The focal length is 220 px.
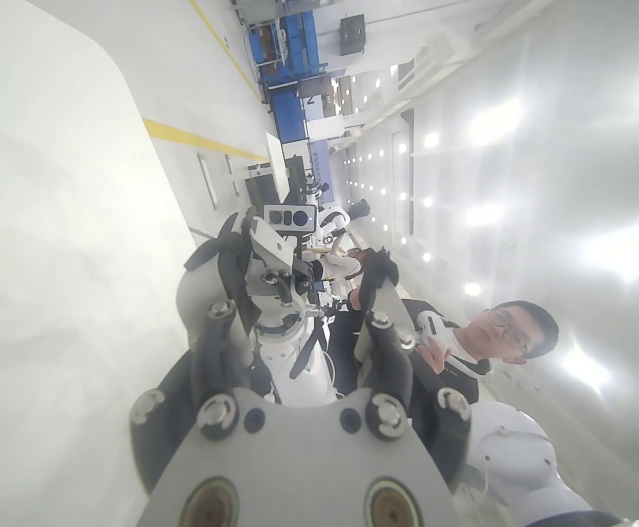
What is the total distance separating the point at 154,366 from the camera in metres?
0.368

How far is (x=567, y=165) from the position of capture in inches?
120.76

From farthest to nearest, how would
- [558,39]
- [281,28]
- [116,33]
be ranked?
1. [281,28]
2. [558,39]
3. [116,33]

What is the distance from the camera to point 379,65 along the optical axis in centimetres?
456.5

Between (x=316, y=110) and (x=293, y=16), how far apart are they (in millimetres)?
1680

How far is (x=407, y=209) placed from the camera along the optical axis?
6360 millimetres

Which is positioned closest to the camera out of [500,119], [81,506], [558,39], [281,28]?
[81,506]

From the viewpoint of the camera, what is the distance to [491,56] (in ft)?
12.415

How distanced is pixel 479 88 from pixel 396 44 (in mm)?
1780

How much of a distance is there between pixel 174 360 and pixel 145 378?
66 millimetres

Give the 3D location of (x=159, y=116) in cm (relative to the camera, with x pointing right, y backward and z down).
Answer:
(-105.1, -158.2, -103.4)

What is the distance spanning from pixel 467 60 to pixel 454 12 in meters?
0.801

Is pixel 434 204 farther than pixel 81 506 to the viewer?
Yes

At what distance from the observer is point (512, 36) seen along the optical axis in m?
3.505

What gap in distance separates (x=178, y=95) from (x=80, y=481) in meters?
2.463

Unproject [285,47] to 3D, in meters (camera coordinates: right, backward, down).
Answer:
(-0.432, -4.460, -4.296)

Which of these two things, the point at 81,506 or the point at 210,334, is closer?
the point at 210,334

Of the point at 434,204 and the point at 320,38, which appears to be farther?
the point at 434,204

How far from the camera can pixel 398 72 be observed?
202.55 inches

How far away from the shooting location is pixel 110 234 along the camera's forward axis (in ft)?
1.086

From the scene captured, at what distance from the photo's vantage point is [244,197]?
305.4cm

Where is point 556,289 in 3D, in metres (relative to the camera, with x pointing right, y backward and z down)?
(3.770, -3.366, 0.411)

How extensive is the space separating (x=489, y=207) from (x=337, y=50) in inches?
168.79
